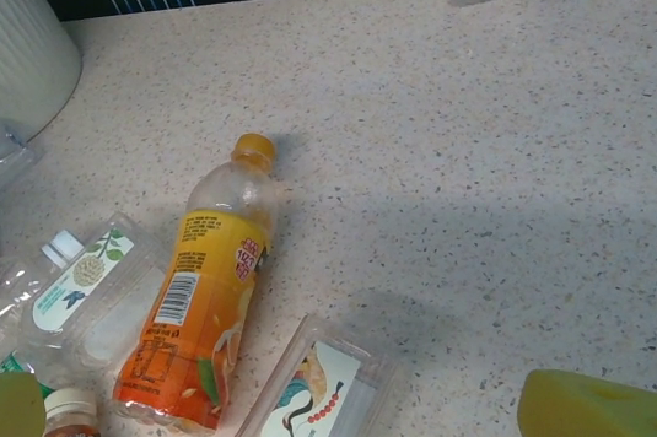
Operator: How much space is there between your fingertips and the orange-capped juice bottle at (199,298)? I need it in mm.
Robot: 186 millimeters
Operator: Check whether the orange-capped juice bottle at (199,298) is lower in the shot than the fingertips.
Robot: no
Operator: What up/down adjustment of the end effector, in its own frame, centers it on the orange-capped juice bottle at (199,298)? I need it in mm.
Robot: down 91 millimeters
